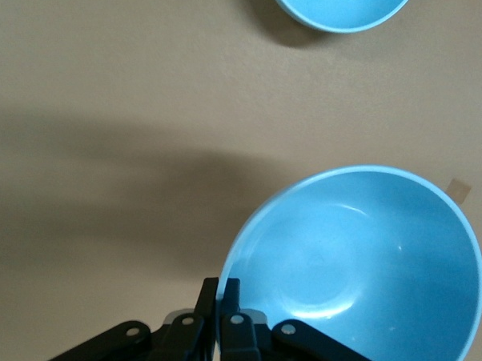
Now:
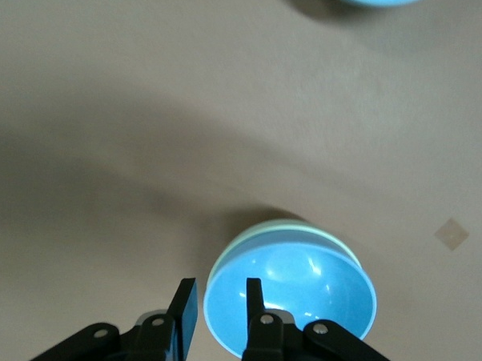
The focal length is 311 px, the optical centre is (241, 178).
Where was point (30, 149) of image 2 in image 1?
[77, 234]
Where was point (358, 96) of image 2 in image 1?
[352, 102]
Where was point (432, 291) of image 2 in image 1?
hidden
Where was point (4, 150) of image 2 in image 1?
[54, 243]
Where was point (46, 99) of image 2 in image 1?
[79, 187]
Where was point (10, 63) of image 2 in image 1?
[38, 165]
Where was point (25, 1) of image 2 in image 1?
[37, 107]
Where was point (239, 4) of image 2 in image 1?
[230, 53]
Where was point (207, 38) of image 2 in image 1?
[210, 91]
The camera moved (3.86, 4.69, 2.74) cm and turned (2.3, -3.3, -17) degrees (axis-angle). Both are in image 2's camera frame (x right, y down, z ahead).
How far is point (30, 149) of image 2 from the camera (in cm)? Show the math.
In image 1: (77, 234)
Lens distortion: small
With the camera's turn undone = (77, 234) rotated by (-2.3, 3.3, 17) degrees = (88, 198)
Parallax in x = 88 - 30 = 58 px
Pixels from centre = 88 - 241 = -153 px
Depth = (focal length * move right - pixels from centre * move ahead) / parallax = (311 * 3.86 - (-153) * 2.74) / 58 = (1200.46 - (-419.22)) / 58 = 1619.68 / 58 = 27.9 cm
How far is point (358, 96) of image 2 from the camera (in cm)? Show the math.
In image 1: (352, 102)
Lens distortion: small
With the camera's turn undone = (352, 102) rotated by (-2.3, 3.3, 17) degrees = (388, 152)
Parallax in y = 152 - 96 = 56 px
Pixels from centre = 152 - 178 = -26 px
Depth = (focal length * move down - pixels from centre * move ahead) / parallax = (311 * 4.69 - (-26) * 2.74) / 56 = (1458.59 - (-71.24)) / 56 = 1529.83 / 56 = 27.3 cm
